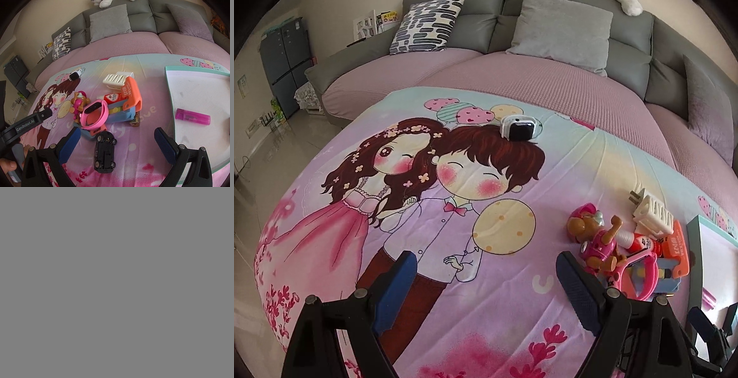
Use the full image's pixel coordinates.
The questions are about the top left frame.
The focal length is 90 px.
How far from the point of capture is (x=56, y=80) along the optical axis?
1.284 ft

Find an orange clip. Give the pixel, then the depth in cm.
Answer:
[131, 93], 14.4 cm

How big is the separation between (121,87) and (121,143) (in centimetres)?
10.3

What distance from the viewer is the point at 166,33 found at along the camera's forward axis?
47.6 cm

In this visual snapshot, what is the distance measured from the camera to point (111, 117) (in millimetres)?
154

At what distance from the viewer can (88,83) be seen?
0.877ft

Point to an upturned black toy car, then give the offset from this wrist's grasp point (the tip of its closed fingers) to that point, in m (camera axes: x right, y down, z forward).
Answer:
[104,153], offset (-0.019, 0.042, -0.012)

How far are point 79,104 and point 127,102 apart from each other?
101mm

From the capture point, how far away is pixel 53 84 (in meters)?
0.367

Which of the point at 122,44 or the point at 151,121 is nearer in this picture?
the point at 151,121

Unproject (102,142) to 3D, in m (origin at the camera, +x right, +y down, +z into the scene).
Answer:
(-0.022, 0.064, 0.126)

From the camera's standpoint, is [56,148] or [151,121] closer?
[56,148]

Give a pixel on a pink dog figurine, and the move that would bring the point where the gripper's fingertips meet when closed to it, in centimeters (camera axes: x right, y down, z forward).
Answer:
(79, 105), offset (-7.9, -2.8, 4.4)

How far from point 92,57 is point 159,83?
387 mm

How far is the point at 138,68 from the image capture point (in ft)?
0.788

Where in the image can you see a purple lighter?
(192, 117)

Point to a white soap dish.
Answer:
[115, 79]

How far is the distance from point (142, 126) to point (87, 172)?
0.137m

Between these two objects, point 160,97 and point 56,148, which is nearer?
point 56,148

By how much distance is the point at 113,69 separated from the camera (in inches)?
10.69

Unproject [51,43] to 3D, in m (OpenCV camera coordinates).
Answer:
(-1.320, -1.178, 1.139)

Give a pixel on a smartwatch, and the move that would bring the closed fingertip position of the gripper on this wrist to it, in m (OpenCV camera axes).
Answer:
(74, 75), offset (-0.168, -0.138, 0.179)

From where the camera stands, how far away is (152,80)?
0.201 metres
